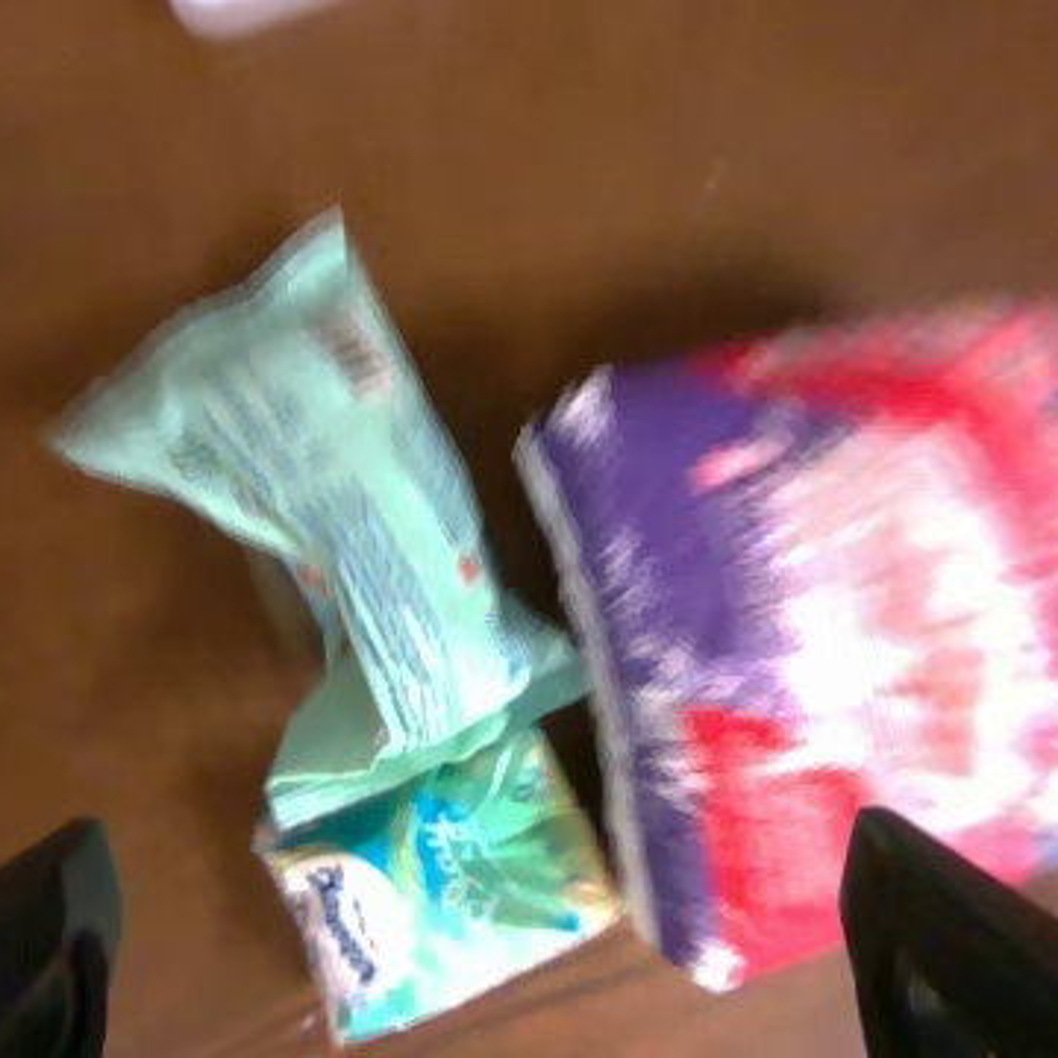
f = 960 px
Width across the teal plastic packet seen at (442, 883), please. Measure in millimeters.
Maybe 64 mm.

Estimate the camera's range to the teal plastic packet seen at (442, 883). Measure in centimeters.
It's about 19.8 cm away.

